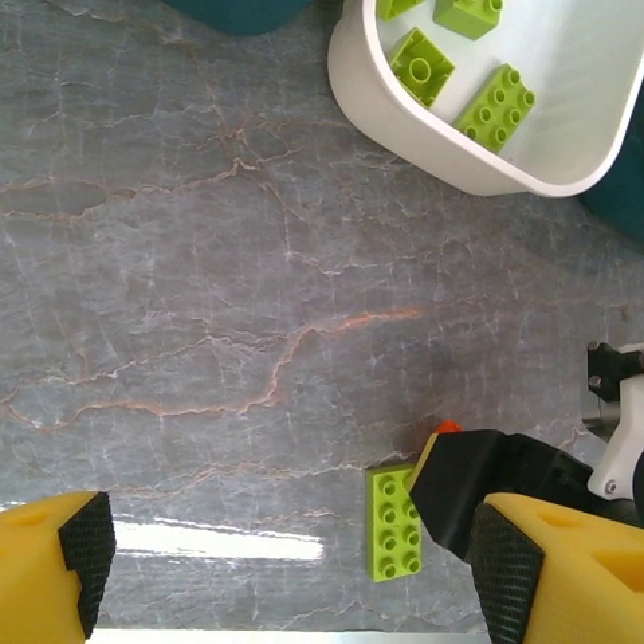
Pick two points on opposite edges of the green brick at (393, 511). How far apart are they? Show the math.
Physical size ≈ 6.4 cm
Opposite edges: (391, 466), (396, 576)
Size in pixels = √((396 − 391)² + (576 − 466)²) = 110 px
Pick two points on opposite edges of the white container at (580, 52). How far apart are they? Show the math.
Physical size ≈ 16.0 cm
Opposite edges: (336, 98), (635, 98)
Size in pixels = 635 − 336 = 299 px
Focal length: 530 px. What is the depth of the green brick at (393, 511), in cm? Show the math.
Distance = focal length × physical size / size in pixels = 530 × 6.4 / 110 = 30.8 cm
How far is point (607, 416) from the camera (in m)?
0.236
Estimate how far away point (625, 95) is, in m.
0.280
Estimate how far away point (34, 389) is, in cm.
24.0
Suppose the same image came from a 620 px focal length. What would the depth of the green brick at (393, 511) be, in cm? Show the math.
Distance = focal length × physical size / size in pixels = 620 × 6.4 / 110 = 36.1 cm
